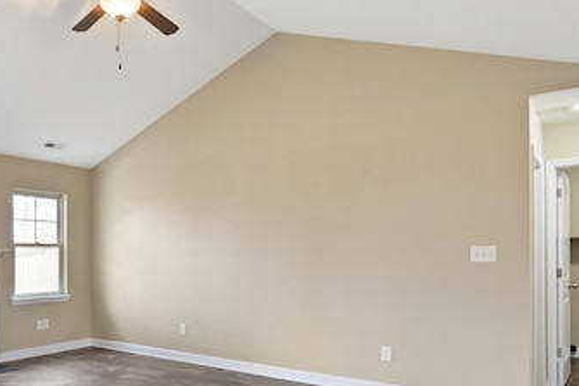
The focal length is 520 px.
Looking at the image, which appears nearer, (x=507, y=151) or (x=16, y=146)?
(x=507, y=151)

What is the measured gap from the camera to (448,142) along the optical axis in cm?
457

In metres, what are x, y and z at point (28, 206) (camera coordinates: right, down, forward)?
(-3.18, 0.15, 5.90)

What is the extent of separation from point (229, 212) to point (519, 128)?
266 centimetres

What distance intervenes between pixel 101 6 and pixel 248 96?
2355mm

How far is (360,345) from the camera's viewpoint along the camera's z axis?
15.5 ft

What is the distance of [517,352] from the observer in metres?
4.16

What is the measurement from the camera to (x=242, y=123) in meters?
5.54

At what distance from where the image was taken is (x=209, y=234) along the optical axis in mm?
5613

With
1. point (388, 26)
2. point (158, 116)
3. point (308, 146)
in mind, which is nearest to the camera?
point (388, 26)

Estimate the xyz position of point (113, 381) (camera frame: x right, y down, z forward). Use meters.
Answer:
(-1.68, 1.81, 4.61)

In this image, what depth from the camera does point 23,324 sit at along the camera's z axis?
5566 mm

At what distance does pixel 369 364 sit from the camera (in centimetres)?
466

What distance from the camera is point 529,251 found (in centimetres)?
425

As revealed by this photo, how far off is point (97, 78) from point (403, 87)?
9.08ft

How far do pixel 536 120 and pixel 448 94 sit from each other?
865 mm

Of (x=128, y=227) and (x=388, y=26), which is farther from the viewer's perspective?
(x=128, y=227)

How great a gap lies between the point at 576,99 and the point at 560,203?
1.43 m

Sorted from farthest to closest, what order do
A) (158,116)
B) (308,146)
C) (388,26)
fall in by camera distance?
(158,116)
(308,146)
(388,26)

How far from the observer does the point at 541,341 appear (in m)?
5.01

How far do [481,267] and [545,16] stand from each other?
180cm

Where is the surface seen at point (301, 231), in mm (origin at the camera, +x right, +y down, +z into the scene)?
(89, 377, 5088)

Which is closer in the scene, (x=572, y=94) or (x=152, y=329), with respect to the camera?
(x=572, y=94)
